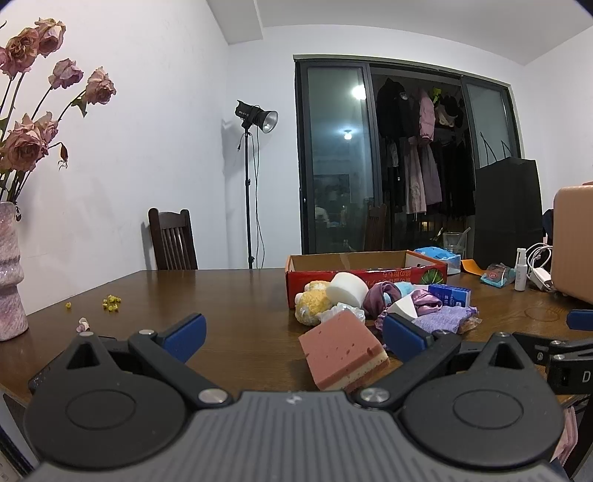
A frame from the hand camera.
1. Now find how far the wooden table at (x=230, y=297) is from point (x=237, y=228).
Best guess: 162.8 centimetres.
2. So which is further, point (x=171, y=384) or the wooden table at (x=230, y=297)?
Farther: the wooden table at (x=230, y=297)
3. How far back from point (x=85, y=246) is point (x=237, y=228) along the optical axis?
Looks like 153.3 centimetres.
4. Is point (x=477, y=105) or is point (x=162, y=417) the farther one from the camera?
That would be point (x=477, y=105).
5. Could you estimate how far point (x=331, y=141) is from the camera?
It's 222.5 centimetres away.
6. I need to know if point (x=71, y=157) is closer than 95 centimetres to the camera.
Yes.
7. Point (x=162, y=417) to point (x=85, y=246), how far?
About 83.2 centimetres apart.
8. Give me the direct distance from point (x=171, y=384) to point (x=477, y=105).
Looks like 310.9 centimetres.
